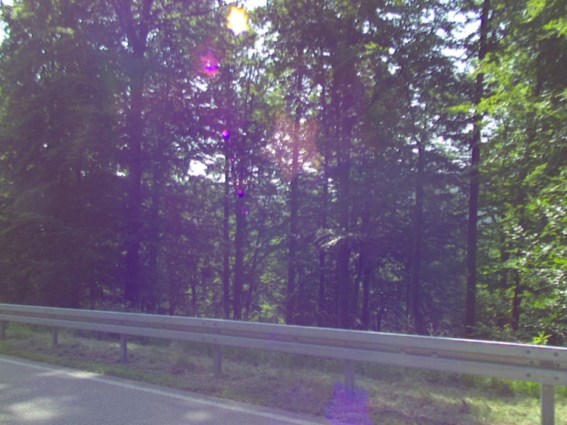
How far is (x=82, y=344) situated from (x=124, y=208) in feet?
58.0

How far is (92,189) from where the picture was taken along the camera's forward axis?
30.0 metres

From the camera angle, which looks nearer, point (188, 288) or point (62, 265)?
point (62, 265)

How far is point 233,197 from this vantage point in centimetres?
5034

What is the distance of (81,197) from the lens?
30.1 meters

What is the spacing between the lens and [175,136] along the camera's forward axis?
32983mm

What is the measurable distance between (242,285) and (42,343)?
34.1m

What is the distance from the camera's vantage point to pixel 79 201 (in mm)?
32015

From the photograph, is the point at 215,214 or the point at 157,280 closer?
the point at 157,280

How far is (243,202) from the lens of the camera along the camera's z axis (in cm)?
4216

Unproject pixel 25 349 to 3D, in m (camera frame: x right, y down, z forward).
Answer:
(-4.50, 2.32, 10.21)

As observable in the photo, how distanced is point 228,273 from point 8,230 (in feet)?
79.4

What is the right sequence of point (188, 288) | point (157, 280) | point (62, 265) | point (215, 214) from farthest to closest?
point (188, 288) > point (215, 214) > point (157, 280) > point (62, 265)

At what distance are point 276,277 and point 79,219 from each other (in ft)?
110

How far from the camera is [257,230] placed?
160 feet

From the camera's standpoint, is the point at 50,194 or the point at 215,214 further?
the point at 215,214

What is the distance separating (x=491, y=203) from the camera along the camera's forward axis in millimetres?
26375

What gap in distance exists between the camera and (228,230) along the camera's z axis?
162 feet

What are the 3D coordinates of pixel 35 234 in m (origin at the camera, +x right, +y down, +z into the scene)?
(-12.61, 1.11, 30.10)

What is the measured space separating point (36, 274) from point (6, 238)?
3.32 metres

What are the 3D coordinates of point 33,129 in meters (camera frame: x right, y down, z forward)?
(-11.95, -3.82, 28.58)

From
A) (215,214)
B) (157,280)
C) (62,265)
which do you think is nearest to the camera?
(62,265)

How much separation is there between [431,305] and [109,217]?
3444 centimetres
